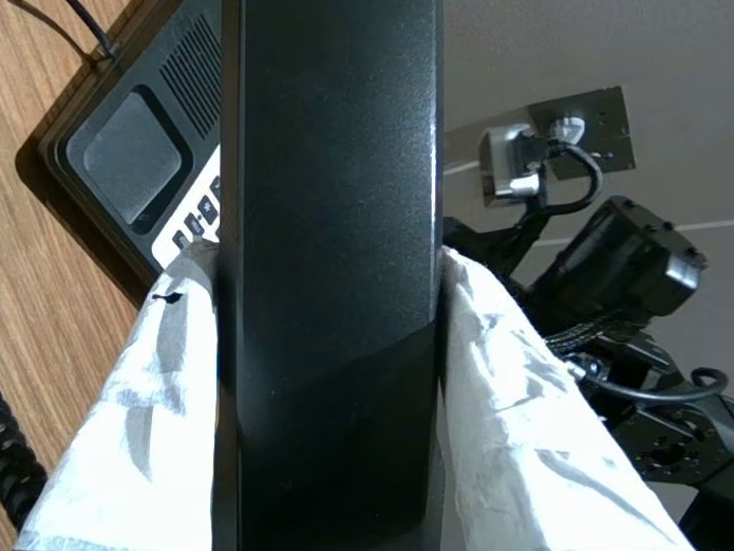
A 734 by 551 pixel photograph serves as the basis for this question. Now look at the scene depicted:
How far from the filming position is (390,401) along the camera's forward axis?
0.103 metres

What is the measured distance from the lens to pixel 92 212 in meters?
0.305

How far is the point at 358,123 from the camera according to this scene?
0.102 m

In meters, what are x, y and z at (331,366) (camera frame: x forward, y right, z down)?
(0.102, -0.005, 0.013)

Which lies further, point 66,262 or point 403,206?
point 66,262

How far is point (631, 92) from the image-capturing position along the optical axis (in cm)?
71.9

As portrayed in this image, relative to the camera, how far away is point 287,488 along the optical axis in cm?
10.1

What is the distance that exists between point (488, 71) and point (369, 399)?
0.634 metres

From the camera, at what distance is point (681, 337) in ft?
2.996

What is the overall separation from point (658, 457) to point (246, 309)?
1.154 feet

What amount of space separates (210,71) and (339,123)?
293 millimetres

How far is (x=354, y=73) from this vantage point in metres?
0.101

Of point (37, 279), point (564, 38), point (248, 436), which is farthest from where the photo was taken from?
point (564, 38)

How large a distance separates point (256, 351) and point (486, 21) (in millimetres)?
587

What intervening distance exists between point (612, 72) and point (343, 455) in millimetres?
667

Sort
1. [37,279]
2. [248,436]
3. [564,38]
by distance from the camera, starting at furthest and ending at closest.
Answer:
1. [564,38]
2. [37,279]
3. [248,436]

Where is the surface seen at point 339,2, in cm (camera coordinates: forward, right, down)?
(9.9, -0.4, -3.8)

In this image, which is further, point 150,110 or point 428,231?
point 150,110

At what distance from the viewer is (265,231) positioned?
9.9 centimetres

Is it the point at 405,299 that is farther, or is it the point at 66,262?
the point at 66,262

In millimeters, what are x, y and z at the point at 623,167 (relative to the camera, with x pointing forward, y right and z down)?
(843, 288, -121)

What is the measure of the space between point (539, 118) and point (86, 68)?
542mm

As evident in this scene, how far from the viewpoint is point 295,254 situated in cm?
10.0
